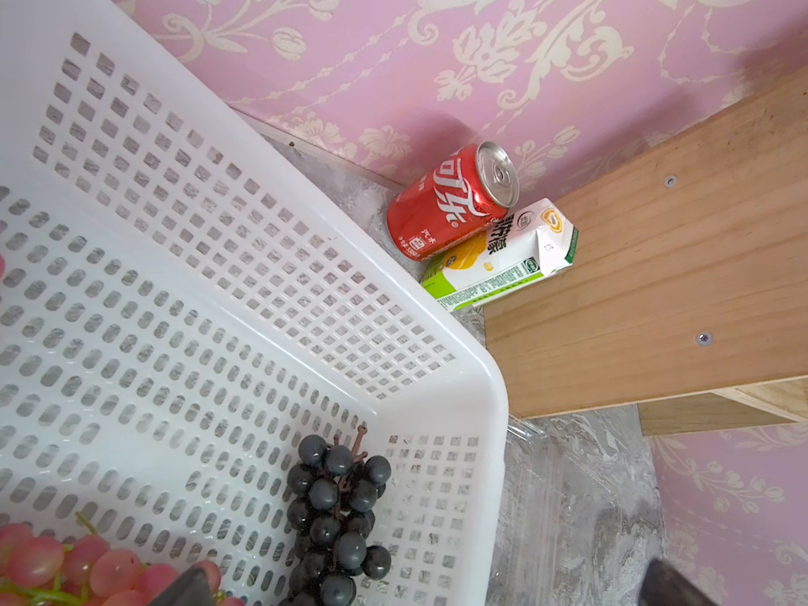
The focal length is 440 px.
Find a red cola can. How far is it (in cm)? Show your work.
Pixel: (465, 193)
Edge pixels: (393, 240), (511, 162)
Span in the image = sqrt((511 - 393)^2 + (240 - 162)^2) = 141 px
True span ≈ 12.1 cm
Distance from the camera = focal length * true span / span in the image = 440 * 12.1 / 141 = 37.8 cm
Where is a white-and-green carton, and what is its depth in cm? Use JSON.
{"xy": [521, 250], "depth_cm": 35.8}
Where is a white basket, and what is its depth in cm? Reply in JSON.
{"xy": [210, 323], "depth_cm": 28.3}
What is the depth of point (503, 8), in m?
0.296
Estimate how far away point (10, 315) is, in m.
0.215
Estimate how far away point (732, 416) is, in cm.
63.0
